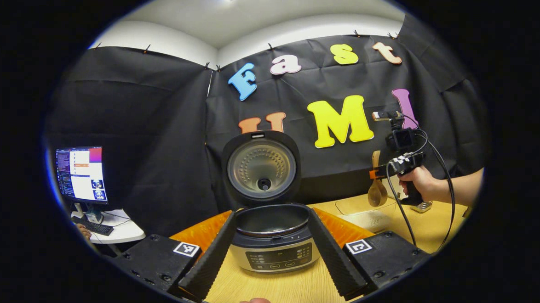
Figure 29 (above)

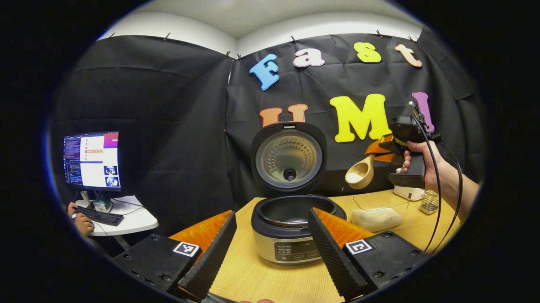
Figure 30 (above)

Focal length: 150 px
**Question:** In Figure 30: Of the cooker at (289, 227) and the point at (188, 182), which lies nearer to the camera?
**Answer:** That would be the cooker at (289, 227).

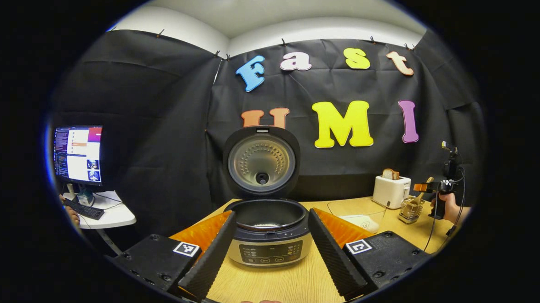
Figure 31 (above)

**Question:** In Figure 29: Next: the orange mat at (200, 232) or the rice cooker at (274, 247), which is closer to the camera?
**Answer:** Going with the orange mat.

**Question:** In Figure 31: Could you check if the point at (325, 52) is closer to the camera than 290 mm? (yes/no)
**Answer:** no

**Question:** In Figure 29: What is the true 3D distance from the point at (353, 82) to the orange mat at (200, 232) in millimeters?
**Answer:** About 930 mm, straight-line.

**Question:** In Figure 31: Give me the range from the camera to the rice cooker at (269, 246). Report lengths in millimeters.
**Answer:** 203 mm, roughly.

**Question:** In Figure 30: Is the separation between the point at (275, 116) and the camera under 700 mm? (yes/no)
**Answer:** no

